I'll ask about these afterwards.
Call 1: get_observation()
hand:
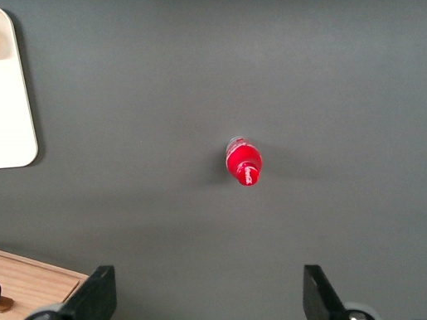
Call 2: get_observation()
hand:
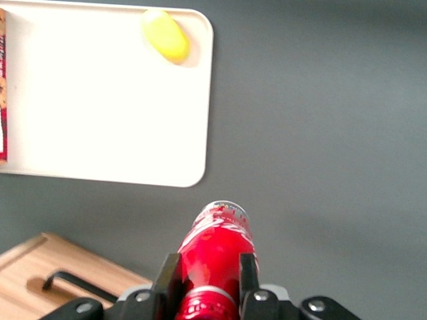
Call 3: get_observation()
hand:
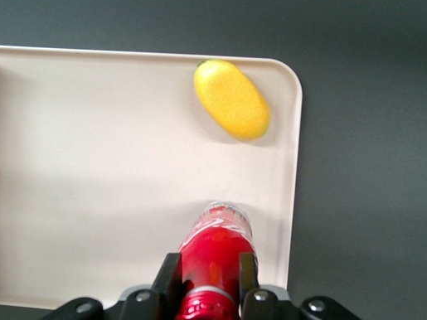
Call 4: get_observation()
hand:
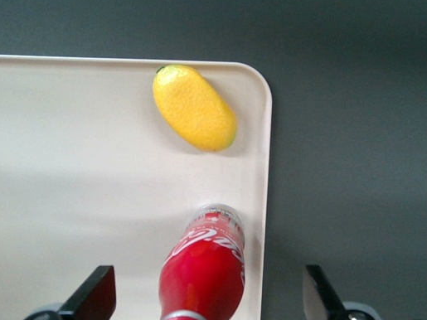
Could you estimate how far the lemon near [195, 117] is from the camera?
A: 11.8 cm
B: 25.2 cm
B
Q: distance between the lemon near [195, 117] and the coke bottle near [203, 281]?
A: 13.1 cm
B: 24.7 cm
A
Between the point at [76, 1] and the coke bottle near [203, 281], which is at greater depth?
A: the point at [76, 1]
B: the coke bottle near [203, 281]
A
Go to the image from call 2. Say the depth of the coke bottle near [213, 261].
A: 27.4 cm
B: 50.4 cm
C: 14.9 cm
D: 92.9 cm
C
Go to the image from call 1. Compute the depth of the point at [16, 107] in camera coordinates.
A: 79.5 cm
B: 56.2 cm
B
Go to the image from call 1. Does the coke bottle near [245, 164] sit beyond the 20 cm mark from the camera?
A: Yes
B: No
A
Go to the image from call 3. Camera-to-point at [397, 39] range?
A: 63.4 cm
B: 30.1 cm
B
